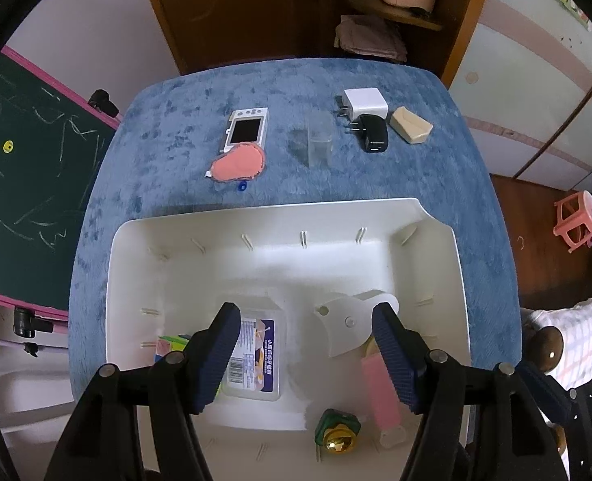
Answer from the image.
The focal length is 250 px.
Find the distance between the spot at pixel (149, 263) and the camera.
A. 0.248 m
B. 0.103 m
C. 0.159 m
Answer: A
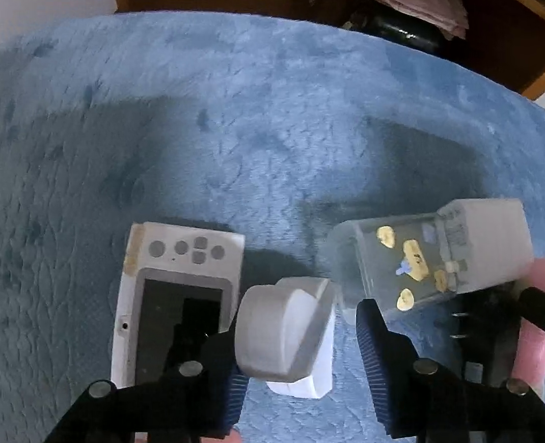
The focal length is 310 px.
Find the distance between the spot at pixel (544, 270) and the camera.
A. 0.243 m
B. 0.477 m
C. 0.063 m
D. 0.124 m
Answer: D
